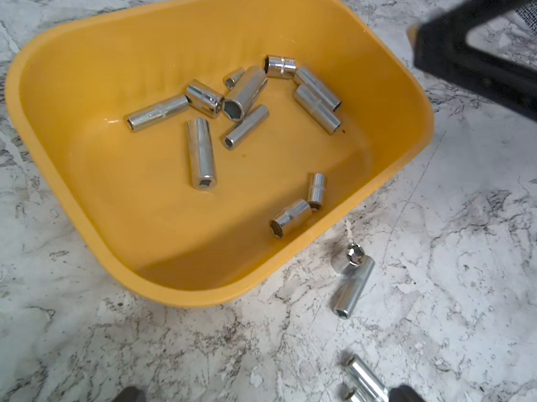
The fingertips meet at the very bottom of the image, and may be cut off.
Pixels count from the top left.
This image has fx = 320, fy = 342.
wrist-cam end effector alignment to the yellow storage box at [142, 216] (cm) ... 7.3 left / 0.1 up
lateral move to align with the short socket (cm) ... 6.2 right
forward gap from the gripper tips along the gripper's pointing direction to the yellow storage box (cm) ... 11.3
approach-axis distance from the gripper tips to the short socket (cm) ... 11.9
